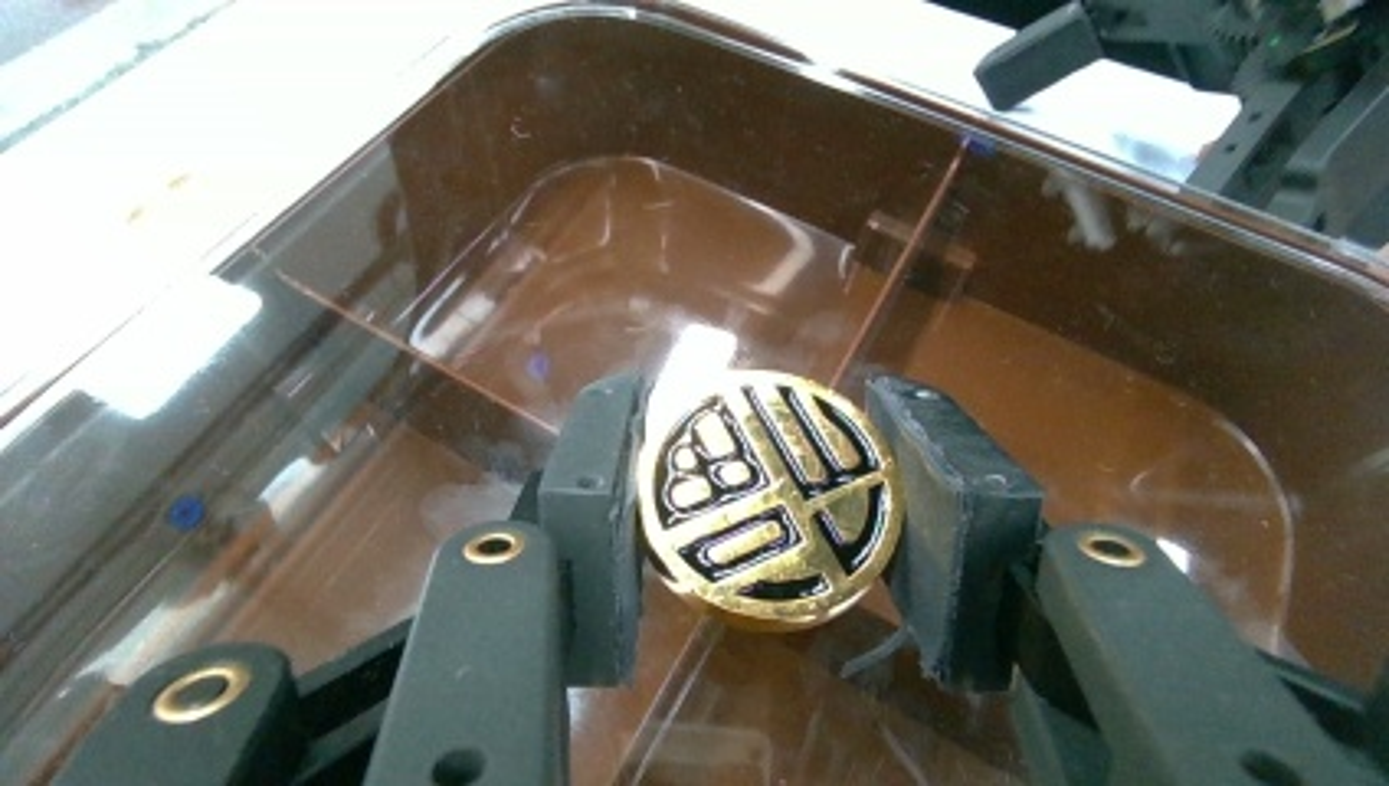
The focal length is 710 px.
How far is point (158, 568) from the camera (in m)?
0.172
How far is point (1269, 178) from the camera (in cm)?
18.7
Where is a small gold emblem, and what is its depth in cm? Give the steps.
Position in the image: (768, 469)
Opposite edges: (669, 584), (870, 427)
Size in the image = √((870 − 669)² + (584 − 427)²) = 255 px
Actual size ≈ 3.3 cm
Depth = focal length × actual size / size in the image = 710 × 3.3 / 255 = 9.2 cm
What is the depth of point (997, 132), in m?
0.188
